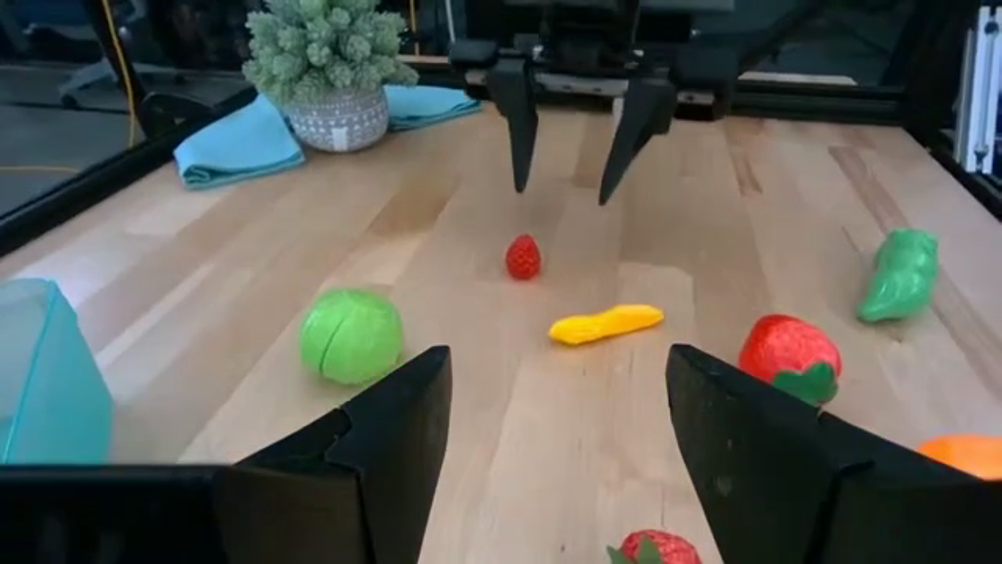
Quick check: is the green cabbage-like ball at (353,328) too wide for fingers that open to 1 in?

Yes

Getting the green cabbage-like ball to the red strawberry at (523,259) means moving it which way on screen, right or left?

right

